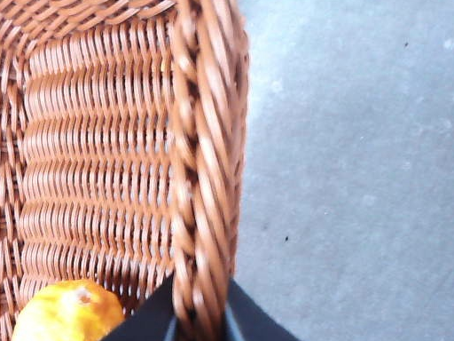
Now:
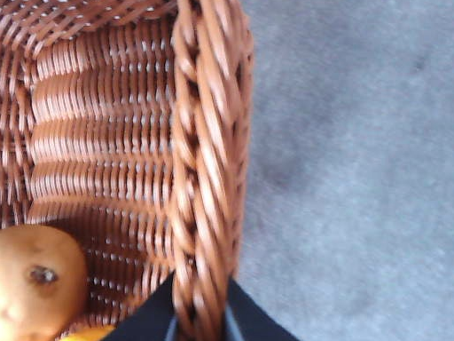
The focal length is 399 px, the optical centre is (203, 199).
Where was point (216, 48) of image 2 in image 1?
moved
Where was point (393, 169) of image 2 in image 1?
[254, 277]
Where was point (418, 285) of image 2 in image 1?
hidden
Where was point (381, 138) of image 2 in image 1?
[249, 261]
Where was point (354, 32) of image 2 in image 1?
hidden
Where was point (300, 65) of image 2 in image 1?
hidden
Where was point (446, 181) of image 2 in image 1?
[278, 284]
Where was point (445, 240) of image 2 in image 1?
[279, 313]
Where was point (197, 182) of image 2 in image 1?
moved
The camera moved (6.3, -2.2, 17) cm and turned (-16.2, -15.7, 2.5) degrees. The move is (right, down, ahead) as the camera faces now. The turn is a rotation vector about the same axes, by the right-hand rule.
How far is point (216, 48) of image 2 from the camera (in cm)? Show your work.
In image 1: it moved, so can't triangulate
Estimated depth ≈ 9.8 cm
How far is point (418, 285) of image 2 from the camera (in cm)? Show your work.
In image 1: hidden, so can't triangulate
Estimated depth ≈ 19.1 cm
